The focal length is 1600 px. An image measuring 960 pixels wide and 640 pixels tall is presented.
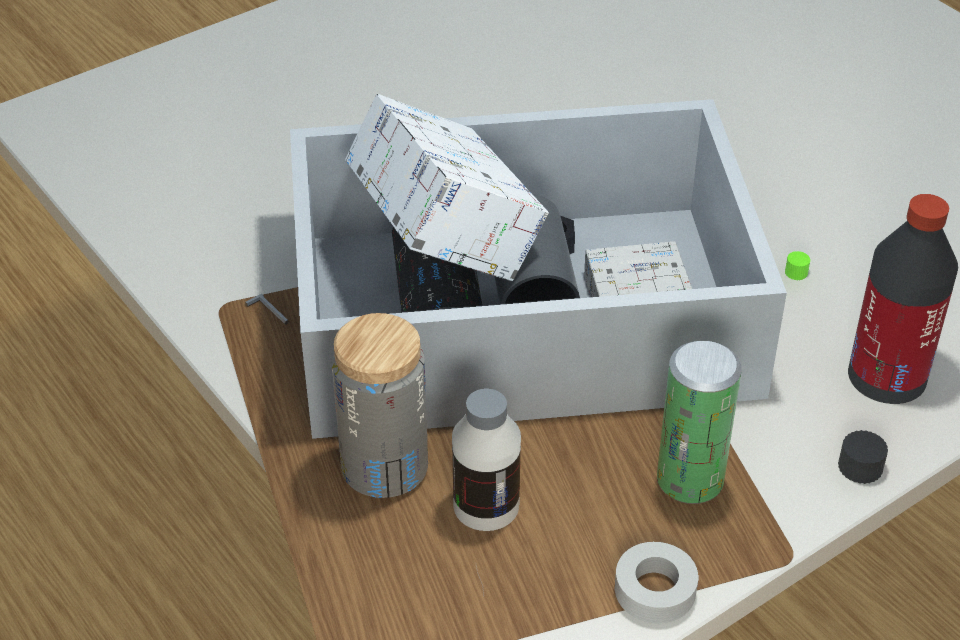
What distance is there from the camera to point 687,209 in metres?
1.510

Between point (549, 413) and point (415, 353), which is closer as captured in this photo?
point (415, 353)

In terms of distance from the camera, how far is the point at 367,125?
1.364m

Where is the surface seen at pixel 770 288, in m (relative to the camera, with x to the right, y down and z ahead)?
(0.228, -0.025, 1.257)

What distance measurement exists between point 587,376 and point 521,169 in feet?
0.816

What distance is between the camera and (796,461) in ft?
4.220

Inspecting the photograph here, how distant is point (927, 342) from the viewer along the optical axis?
4.226 feet

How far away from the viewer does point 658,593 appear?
3.829 feet

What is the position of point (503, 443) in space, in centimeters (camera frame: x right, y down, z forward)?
(1.7, 9.1, 117.9)

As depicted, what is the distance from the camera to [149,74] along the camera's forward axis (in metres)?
1.680

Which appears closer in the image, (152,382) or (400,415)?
(400,415)

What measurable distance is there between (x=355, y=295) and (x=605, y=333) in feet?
0.880

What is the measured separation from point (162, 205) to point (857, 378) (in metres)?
0.664

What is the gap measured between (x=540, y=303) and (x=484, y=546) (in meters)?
0.192

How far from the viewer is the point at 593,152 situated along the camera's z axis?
4.757 feet

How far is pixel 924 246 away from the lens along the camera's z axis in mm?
1235
